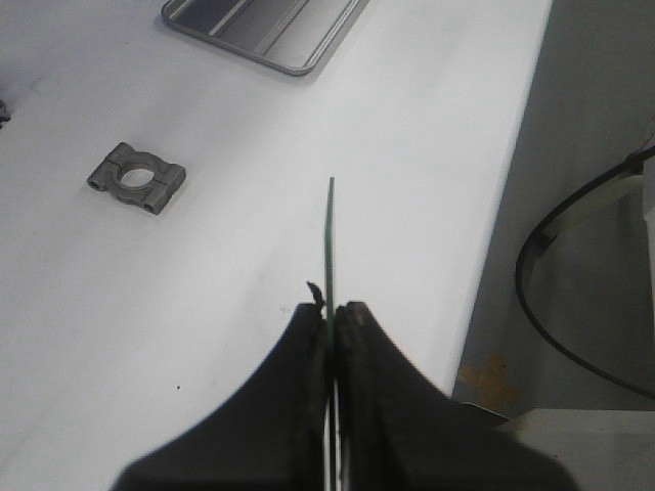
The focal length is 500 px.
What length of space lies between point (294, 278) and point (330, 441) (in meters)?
0.237

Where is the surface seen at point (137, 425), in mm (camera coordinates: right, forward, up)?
(-101, 269, -108)

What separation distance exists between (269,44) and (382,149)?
147mm

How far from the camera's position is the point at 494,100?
0.448 m

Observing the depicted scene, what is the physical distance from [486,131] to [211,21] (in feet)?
0.857

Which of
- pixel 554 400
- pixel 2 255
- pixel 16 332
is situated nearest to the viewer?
pixel 16 332

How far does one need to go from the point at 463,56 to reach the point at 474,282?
241 millimetres

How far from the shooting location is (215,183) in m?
0.361

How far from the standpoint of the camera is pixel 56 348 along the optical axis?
0.286 metres

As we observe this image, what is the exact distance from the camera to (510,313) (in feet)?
3.921

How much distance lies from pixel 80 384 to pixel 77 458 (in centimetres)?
3.8

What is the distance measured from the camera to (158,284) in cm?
31.3

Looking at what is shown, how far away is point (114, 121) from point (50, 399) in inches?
8.01

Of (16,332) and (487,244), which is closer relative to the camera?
(16,332)

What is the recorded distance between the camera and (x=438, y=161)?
1.311ft

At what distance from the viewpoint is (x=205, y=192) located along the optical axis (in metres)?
0.356

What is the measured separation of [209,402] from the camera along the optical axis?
0.918 ft

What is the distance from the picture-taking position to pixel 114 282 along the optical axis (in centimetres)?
31.1

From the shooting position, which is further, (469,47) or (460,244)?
(469,47)

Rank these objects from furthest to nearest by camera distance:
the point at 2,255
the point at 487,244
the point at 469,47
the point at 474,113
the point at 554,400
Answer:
the point at 554,400 → the point at 469,47 → the point at 474,113 → the point at 487,244 → the point at 2,255

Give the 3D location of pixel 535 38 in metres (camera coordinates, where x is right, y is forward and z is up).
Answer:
(0.208, 0.507, 0.185)

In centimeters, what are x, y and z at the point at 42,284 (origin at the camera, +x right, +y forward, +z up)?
(-17.2, 30.5, -3.7)

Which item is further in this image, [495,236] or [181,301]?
[495,236]
